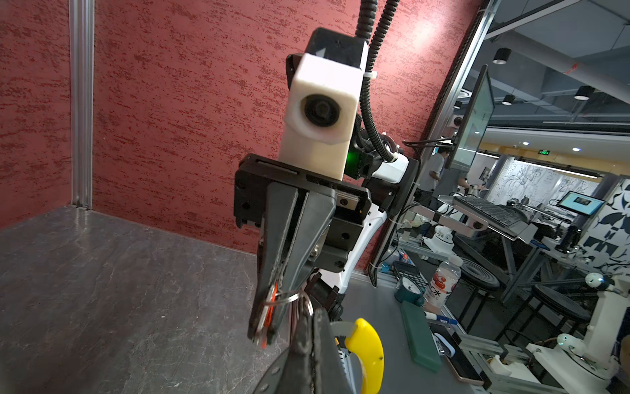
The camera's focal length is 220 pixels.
Determine whether point (265, 230) is positioned farther from the camera than point (62, 92).
Answer: no
how far is it point (265, 230) to point (208, 65)
Answer: The distance is about 0.681 m.
Between point (198, 339) and point (259, 63), what's closest to the camera?
Answer: I'd say point (198, 339).
Could you estimate how far point (110, 296) is from the camera?
Answer: That's 0.465 m.
How much is the distance from point (110, 296) to point (62, 92)?
Answer: ~0.534 m
Estimate depth: point (382, 99).
Answer: It's roughly 0.684 m from the lens.
How far is point (198, 339) away from point (259, 63)?
Answer: approx 0.661 m
